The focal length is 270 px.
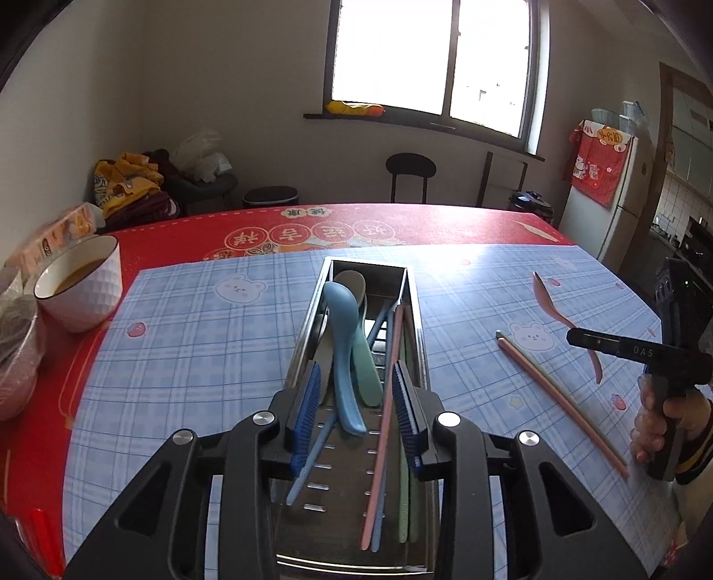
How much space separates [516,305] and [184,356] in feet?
1.295

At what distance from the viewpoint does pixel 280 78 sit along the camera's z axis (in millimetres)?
863

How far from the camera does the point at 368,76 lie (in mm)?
1045

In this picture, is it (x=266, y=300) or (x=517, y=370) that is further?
(x=266, y=300)

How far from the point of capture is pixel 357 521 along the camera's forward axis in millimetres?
129

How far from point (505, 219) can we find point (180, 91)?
133.0 cm

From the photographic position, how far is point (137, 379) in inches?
7.38

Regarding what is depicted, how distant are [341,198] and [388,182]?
0.249m

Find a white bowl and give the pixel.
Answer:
(84, 285)

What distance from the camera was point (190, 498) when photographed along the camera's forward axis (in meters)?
0.044

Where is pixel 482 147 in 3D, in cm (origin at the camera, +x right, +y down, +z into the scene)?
(73.2, -84.9, 127.4)

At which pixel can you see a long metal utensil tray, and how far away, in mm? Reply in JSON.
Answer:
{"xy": [414, 304], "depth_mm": 244}

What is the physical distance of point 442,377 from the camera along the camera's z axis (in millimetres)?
229

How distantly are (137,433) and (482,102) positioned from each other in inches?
76.35

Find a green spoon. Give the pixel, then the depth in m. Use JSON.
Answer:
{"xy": [367, 370], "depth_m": 0.210}

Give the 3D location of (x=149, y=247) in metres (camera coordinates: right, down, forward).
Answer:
(-0.360, -0.086, 0.381)

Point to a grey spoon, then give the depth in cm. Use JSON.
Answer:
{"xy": [351, 278], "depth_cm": 28.7}

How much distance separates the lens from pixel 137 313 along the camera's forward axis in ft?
0.831

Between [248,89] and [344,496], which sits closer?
[344,496]

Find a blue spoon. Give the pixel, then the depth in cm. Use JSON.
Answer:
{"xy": [343, 338], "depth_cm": 21.8}

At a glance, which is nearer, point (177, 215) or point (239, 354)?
point (239, 354)

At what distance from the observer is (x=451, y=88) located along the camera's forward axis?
114.4 centimetres
